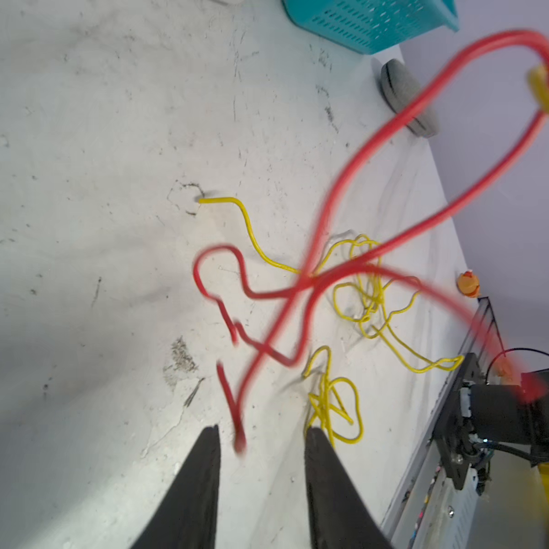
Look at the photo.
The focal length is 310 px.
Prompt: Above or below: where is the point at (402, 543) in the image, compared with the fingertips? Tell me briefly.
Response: In the image, the point at (402, 543) is below the fingertips.

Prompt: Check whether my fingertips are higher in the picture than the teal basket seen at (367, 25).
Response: No.

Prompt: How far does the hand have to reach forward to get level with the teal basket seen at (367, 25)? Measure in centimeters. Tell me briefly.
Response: Roughly 35.0 cm ahead of the tips.

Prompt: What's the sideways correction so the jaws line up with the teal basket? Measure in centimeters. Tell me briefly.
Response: I'd say 11.5 cm to the right.

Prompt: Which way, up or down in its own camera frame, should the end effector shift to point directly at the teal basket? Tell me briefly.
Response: Up, in the image.

